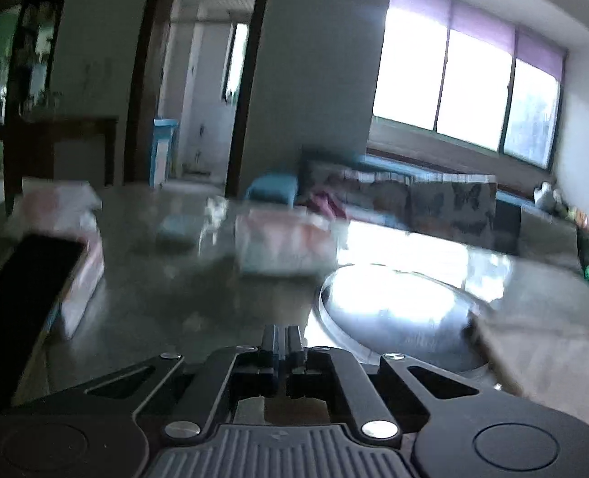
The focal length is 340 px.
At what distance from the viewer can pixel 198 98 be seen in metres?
4.031

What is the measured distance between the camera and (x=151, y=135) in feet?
7.580

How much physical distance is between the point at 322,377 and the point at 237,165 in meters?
2.170

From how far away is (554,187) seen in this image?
260.9 cm

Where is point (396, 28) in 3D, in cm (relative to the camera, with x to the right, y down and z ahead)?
(91.4, -185.1, 244.4)

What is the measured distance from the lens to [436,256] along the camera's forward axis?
613mm

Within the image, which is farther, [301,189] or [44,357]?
[301,189]

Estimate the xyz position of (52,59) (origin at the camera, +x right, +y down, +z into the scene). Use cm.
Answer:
(-192.8, -149.3, 190.5)

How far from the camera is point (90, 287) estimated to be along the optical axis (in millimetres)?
288

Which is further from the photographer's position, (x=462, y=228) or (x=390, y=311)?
(x=462, y=228)

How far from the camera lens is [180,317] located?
30.1cm

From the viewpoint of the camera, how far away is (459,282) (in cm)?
50.8

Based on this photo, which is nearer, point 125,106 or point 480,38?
point 125,106

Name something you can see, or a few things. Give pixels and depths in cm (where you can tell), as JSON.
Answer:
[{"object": "tissue box", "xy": [83, 268]}, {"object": "dark phone", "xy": [15, 318], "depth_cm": 18.3}]

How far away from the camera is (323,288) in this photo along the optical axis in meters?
0.415

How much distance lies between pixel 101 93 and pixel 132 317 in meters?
2.426

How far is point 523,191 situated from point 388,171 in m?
1.620

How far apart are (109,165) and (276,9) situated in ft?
5.218
